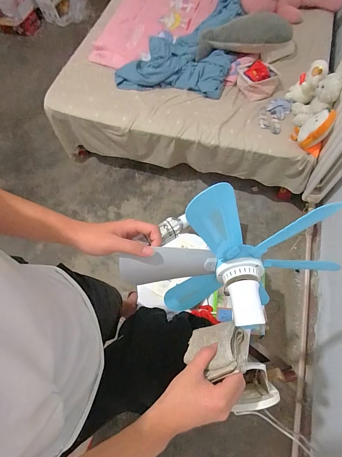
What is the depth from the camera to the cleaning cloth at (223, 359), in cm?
41.5
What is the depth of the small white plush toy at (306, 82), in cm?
127.0
